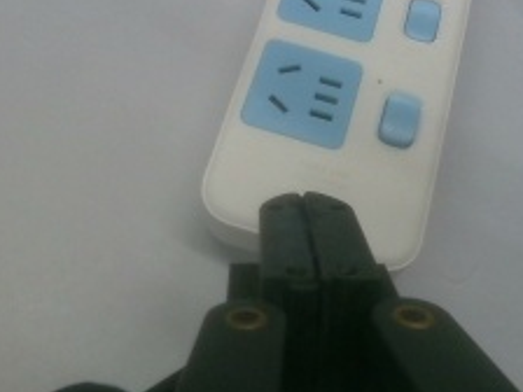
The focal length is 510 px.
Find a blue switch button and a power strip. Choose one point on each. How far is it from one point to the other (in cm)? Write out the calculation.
Blue switch button: pixel (402, 106), depth ≈ 16.6 cm
Power strip: pixel (335, 124), depth ≈ 16.4 cm
Difference across the image ≈ 2.3 cm
Depth difference = 16.6 - 16.4 = 0.2 cm
Straight-line distance = √(difference across the image² + depth difference²) = √(2.3² + 0.2²) = 2.3 cm
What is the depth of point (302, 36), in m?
0.174
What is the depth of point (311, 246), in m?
0.091
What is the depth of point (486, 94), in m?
0.205
